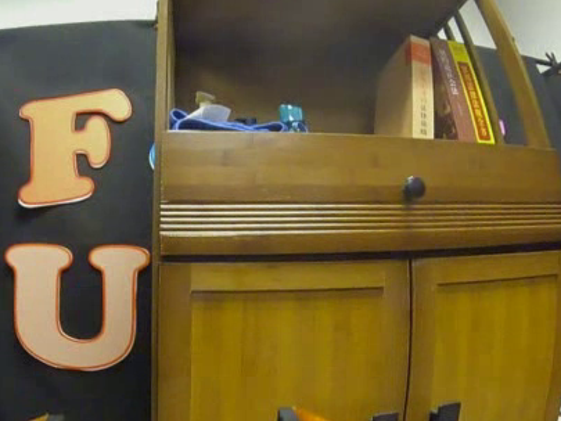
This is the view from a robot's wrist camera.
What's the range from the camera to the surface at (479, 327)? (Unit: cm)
It's roughly 51.8cm from the lens.
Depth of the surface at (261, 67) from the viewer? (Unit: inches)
Close to 40.3in.
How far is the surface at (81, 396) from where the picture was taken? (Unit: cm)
Depth: 86.8cm.
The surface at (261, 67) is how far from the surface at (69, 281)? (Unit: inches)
~29.0in
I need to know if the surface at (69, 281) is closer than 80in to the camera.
yes
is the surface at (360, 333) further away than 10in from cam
yes
